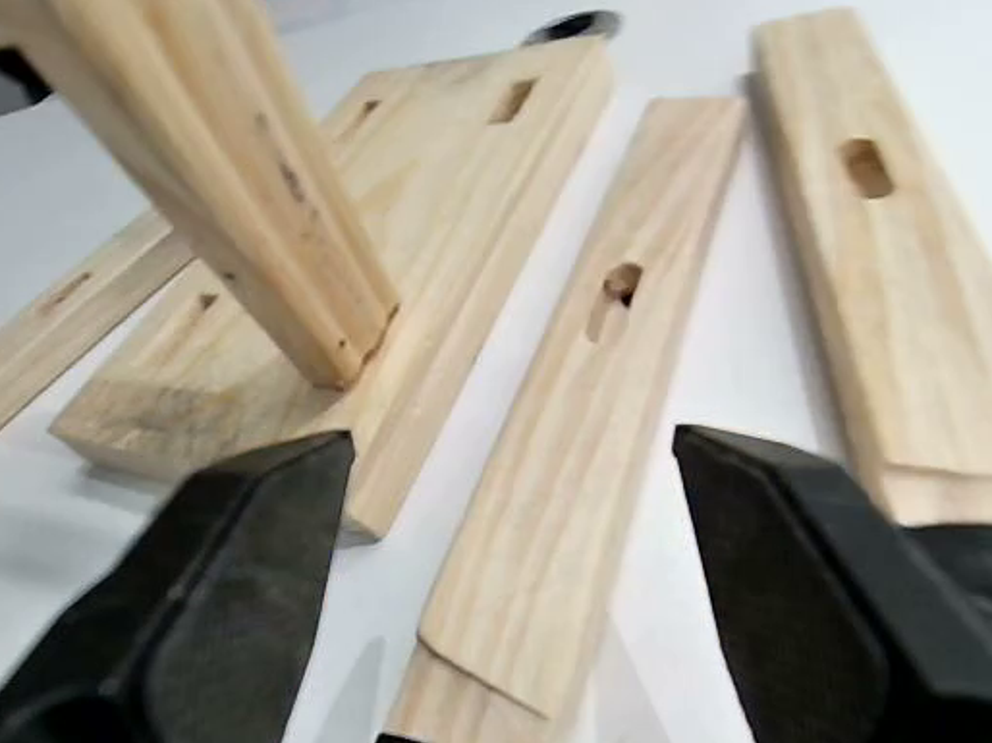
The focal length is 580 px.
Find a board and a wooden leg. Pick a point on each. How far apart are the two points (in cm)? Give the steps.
Board: at (965, 435), depth ≈ 12.2 cm
Wooden leg: at (145, 27), depth ≈ 9.8 cm
Offset across the image ≈ 17.2 cm
Depth offset = 12.2 - 9.8 = 2.4 cm
Total distance = sqrt(offset across the image^2 + depth offset^2) = sqrt(17.2^2 + 2.4^2) = 17.4 cm
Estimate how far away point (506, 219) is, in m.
0.207
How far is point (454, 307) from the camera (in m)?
0.186
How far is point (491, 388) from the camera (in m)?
0.188
